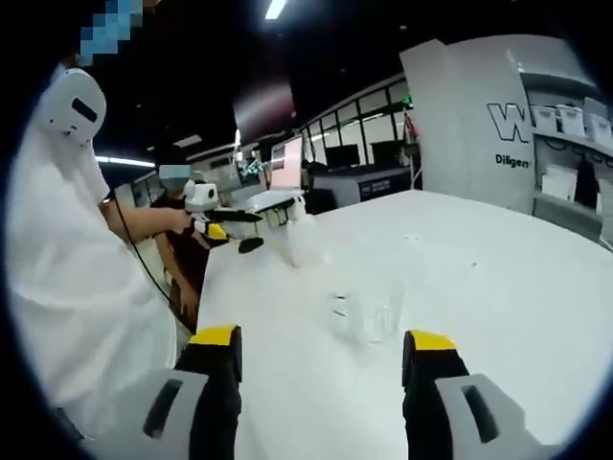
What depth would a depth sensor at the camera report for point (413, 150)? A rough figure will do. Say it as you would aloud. Two hundred eighty centimetres.
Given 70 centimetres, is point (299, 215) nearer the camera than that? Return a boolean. True
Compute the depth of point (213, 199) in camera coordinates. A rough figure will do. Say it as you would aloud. Forty-four centimetres.
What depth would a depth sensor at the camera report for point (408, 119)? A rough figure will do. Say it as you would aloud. Two hundred sixty-four centimetres.
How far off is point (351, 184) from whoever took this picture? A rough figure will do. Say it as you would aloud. Two hundred fifty-three centimetres.
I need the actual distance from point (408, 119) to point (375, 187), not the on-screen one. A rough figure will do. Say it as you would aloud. One hundred forty-four centimetres.
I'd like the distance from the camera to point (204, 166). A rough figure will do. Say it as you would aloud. Four hundred twenty-eight centimetres.
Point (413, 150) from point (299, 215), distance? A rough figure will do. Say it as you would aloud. Three hundred eleven centimetres.
